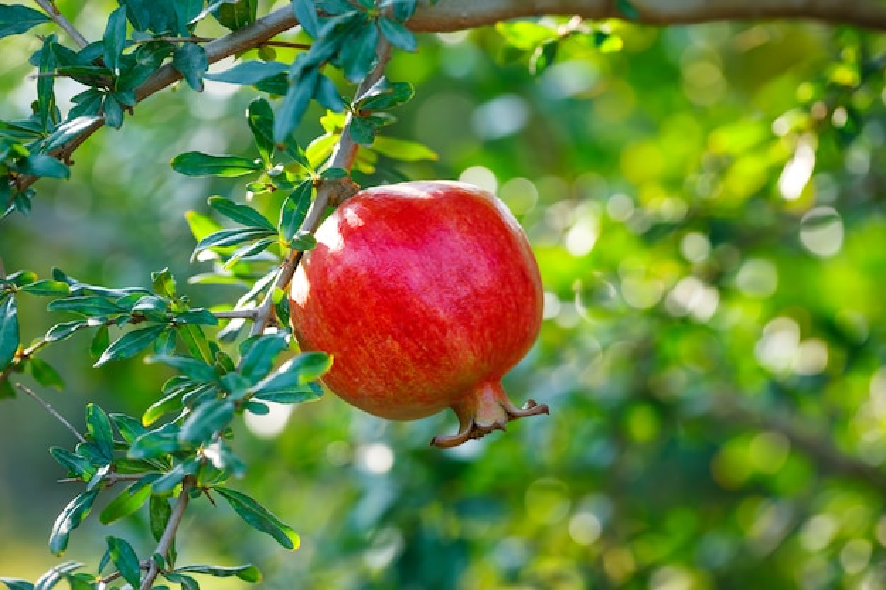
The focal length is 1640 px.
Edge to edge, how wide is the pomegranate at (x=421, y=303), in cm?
8.6 centimeters.

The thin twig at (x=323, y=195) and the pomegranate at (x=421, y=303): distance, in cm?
6.0 centimeters.

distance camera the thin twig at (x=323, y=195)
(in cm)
59.7 centimeters.

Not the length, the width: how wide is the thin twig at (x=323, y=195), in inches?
0.3 inches.

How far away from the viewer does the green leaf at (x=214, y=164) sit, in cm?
58.9 centimeters.

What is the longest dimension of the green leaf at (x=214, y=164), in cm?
3.3 centimeters.

